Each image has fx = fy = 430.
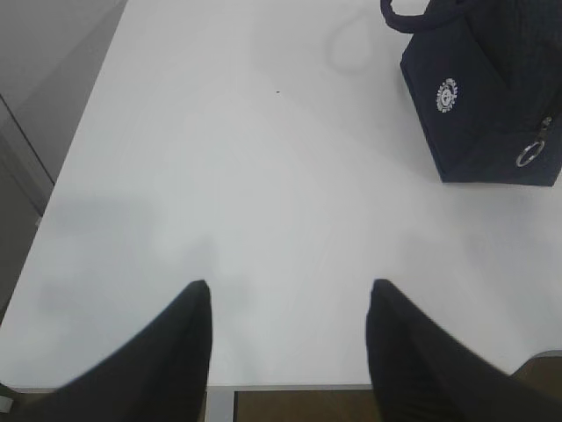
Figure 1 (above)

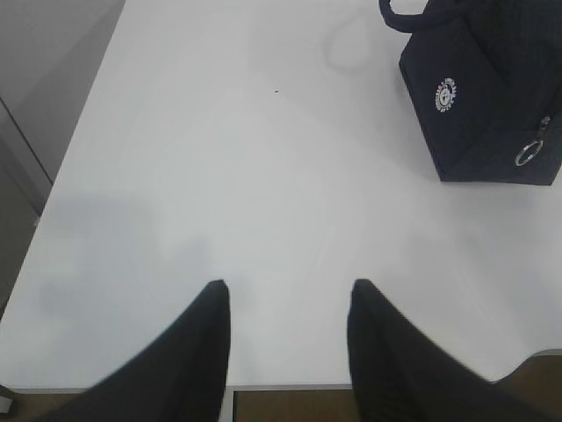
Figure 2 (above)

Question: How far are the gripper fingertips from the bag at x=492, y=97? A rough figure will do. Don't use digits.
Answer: thirty centimetres

